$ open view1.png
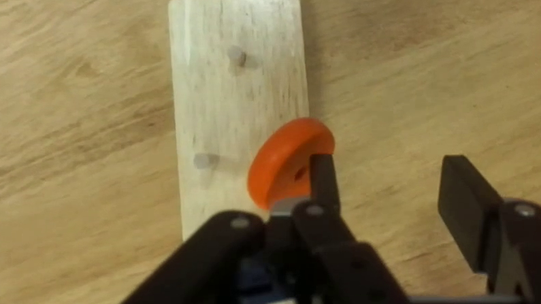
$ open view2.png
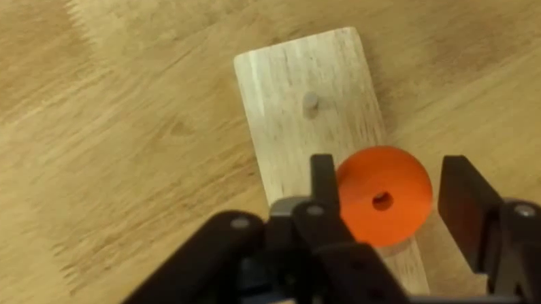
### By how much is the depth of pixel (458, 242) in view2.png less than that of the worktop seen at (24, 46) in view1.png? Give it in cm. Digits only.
6.6

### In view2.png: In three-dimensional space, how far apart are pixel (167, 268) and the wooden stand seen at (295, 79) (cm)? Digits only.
12.0

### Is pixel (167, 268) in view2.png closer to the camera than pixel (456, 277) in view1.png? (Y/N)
Y

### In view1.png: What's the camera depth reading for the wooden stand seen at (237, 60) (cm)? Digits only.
20.1

